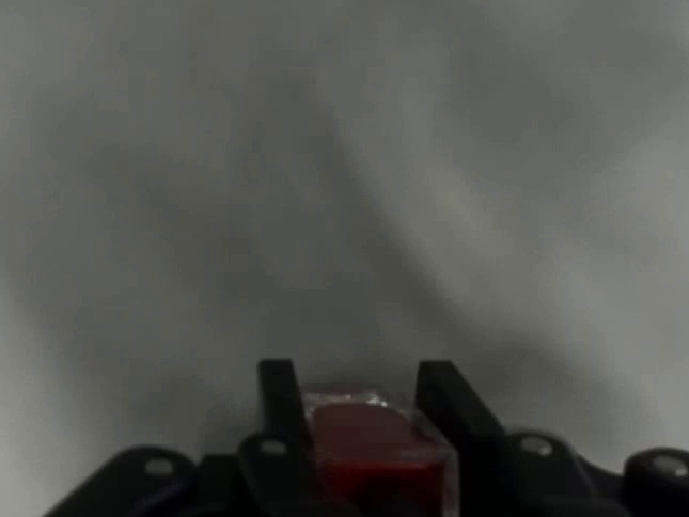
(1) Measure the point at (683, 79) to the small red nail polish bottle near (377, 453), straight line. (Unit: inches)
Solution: 4.5
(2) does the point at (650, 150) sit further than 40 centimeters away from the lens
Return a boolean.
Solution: false
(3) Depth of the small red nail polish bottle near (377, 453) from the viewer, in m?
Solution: 0.133
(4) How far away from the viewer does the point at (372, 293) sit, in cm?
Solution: 18.4
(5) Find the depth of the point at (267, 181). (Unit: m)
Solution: 0.178
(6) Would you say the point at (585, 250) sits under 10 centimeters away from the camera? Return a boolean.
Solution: false
